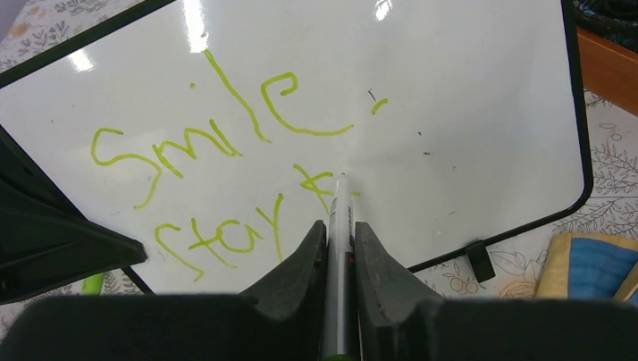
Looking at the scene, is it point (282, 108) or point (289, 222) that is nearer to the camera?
point (282, 108)

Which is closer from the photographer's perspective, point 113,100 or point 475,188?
point 113,100

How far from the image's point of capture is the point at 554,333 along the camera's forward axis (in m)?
0.031

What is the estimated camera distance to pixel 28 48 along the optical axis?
57.9 centimetres

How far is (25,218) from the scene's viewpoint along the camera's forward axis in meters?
0.228

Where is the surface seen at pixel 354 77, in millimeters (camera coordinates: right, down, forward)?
(20, -57, 211)

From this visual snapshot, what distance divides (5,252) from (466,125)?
0.280 metres

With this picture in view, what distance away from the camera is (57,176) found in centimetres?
23.4

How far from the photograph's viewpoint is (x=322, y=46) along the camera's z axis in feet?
0.659

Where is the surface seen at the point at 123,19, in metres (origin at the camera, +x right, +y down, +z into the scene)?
(-0.093, -0.077, 0.191)

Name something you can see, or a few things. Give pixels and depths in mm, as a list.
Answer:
- green marker [341, 224]: 151 mm

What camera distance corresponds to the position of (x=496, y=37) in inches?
7.91

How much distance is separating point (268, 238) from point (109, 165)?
0.103 m

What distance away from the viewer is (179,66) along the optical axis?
0.205m

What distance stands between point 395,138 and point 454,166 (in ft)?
0.142

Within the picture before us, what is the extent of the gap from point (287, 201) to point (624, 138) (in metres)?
0.256

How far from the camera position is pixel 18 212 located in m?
0.221
